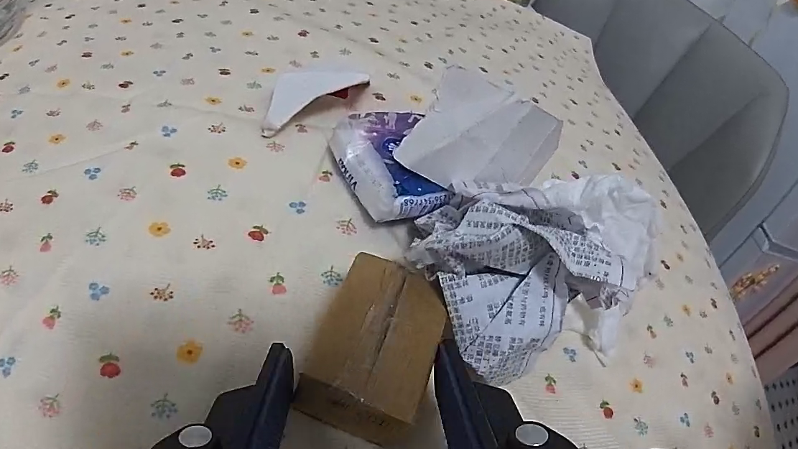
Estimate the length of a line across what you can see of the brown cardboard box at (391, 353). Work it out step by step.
True size: about 3.2 cm
Edges: (319, 326), (430, 369)
Size in the image = sqrt((430 - 319)^2 + (369 - 326)^2) = 119 px
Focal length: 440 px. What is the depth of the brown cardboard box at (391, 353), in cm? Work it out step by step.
Distance = focal length * true size / size in the image = 440 * 3.2 / 119 = 11.8 cm
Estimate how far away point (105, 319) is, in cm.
12.2
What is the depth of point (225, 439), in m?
0.079
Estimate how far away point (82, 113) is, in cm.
17.7
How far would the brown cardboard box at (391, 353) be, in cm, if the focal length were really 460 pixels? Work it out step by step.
Distance = focal length * true size / size in the image = 460 * 3.2 / 119 = 12.4 cm
